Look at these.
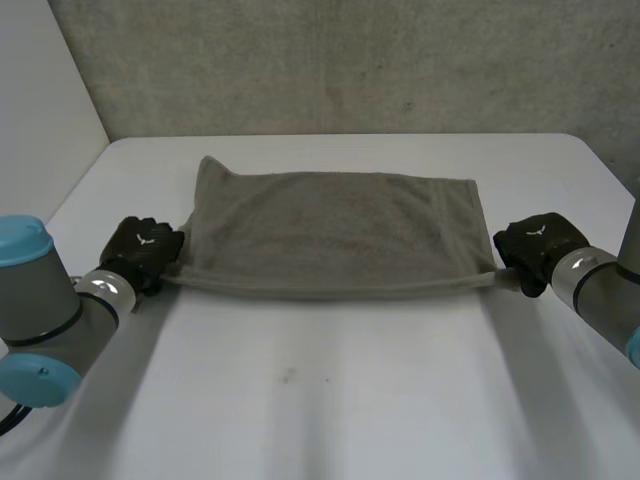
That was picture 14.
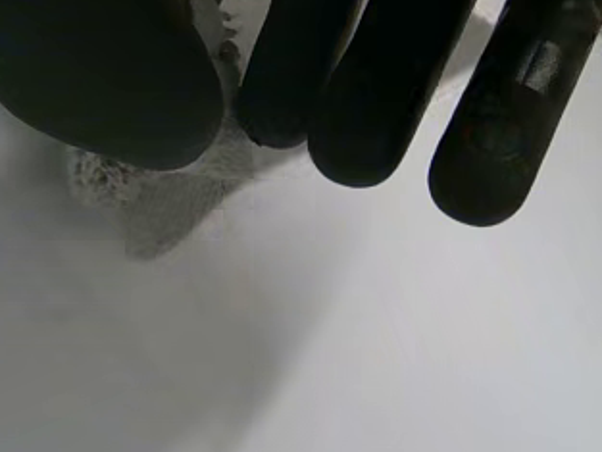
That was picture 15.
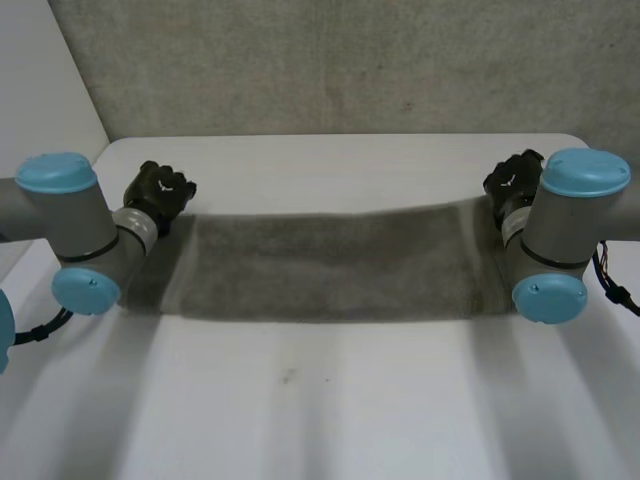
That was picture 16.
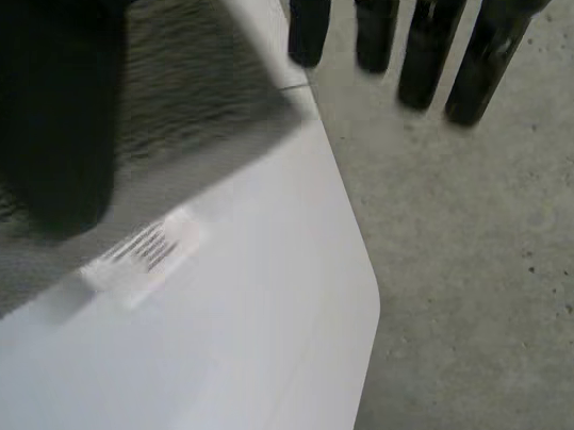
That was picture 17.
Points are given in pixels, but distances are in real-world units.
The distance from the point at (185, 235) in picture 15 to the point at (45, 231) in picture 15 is 4.4 centimeters.
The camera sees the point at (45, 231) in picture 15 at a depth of 19.3 centimeters.
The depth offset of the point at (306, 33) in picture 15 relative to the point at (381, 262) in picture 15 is -13.7 centimeters.
